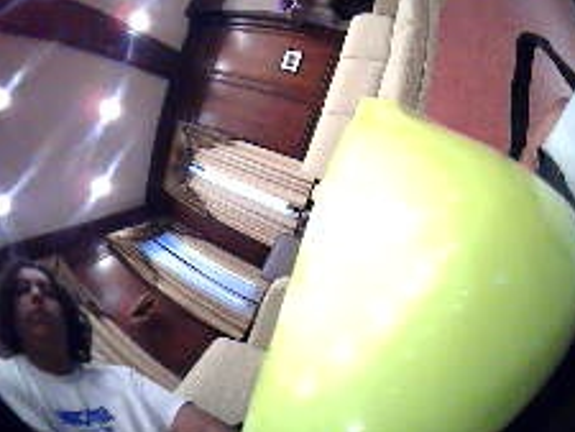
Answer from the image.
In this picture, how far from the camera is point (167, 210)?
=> 4.25 metres
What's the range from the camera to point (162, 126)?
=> 3.61 metres
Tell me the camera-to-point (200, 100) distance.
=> 3.35 metres
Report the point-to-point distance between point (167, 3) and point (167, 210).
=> 4.58 metres
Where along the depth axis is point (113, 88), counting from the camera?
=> 2.19 metres
